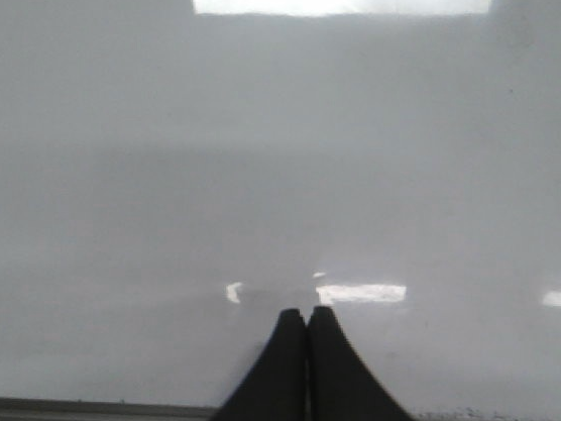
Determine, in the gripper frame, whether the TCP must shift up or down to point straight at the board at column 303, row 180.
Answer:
up
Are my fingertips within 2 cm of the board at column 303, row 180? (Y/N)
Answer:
N
